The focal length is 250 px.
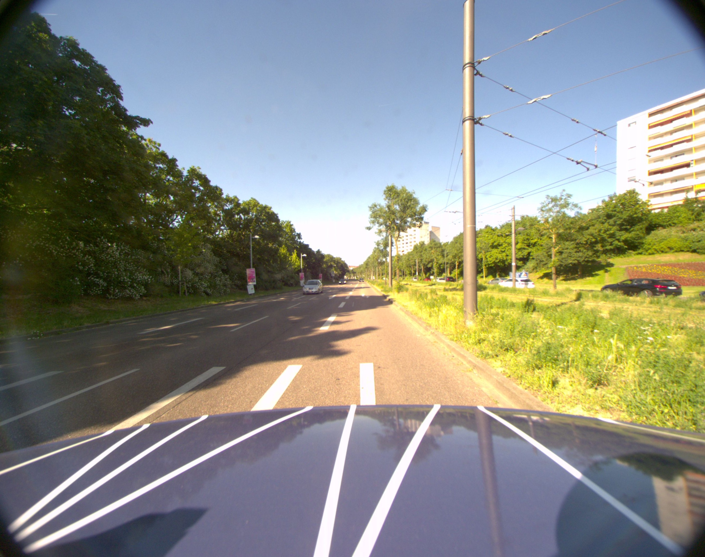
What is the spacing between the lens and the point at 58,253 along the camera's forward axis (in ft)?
40.7

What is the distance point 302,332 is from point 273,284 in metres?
28.4

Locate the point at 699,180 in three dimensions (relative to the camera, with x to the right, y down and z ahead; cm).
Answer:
(7421, -2156, 5314)

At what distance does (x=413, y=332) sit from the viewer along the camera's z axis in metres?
7.49

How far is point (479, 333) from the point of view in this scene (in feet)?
19.3

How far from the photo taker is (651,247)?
34.1m

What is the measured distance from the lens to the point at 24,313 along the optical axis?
10.2 metres

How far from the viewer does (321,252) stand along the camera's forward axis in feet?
212

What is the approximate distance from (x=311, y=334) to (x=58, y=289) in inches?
551

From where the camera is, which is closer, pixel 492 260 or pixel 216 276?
pixel 216 276

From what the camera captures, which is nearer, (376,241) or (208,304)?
(208,304)

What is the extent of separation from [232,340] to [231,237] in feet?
85.6

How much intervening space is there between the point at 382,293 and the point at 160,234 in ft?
66.2

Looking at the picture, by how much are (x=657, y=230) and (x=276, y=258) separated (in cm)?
5495

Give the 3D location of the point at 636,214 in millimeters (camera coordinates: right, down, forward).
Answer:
(38545, -9159, 33793)

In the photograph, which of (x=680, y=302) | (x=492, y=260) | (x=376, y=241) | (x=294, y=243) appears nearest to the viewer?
(x=680, y=302)

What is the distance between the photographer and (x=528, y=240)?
4611 centimetres

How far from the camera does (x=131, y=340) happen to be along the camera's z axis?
7696 mm

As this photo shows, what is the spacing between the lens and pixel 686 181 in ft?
179

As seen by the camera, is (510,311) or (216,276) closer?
(510,311)

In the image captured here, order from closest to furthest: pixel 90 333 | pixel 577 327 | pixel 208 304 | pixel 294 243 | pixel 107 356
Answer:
pixel 577 327, pixel 107 356, pixel 90 333, pixel 208 304, pixel 294 243

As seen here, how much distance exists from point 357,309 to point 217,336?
7.18m

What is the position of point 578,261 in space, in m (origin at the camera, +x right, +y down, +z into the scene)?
(31.31, -2.70, 34.53)
